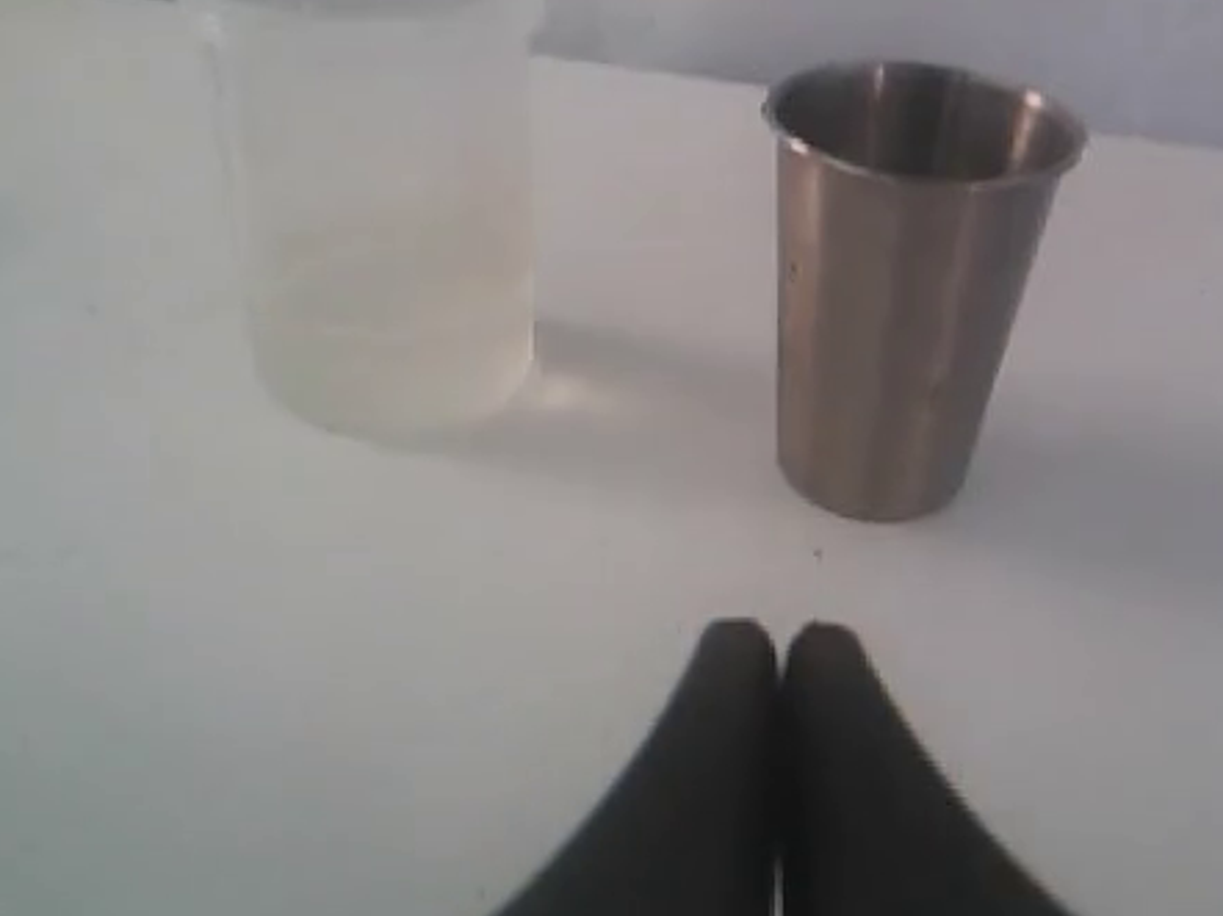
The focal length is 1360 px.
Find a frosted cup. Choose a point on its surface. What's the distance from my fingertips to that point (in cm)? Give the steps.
Where the fingertips would meet: pixel (784, 780), depth ≈ 12.0 cm
Frosted cup: pixel (366, 48), depth ≈ 36.9 cm
Ahead = object depth - fingertip depth = 36.9 - 12.0 = 24.9 cm
Right of the fingertips ≈ -10.9 cm
Down from the fingertips ≈ -12.8 cm
Straight-line distance = √(ahead² + right² + down²) = √(24.9² + (-10.9)² + (-12.8)²) = 30.0 cm
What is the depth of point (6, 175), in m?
0.580
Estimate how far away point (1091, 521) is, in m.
0.433
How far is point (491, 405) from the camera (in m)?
0.458
